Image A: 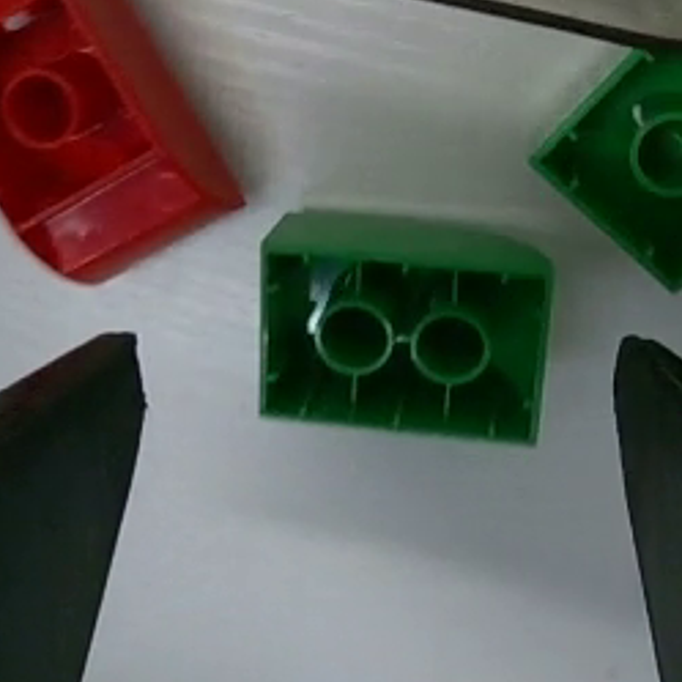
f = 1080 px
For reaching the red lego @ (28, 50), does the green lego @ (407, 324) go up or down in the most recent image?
up
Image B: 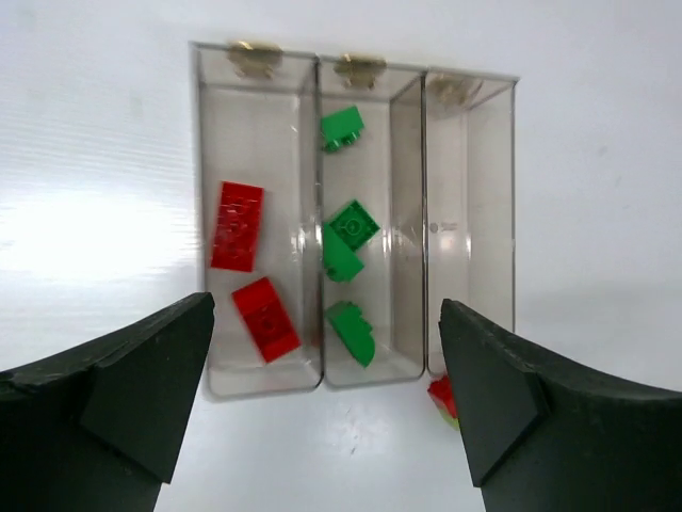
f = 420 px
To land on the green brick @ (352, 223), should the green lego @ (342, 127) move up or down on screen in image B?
down
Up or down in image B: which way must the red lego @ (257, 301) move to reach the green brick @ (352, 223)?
up
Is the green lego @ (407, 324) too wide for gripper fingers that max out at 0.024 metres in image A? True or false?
True.
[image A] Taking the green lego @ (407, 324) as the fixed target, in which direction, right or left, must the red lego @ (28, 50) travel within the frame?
right
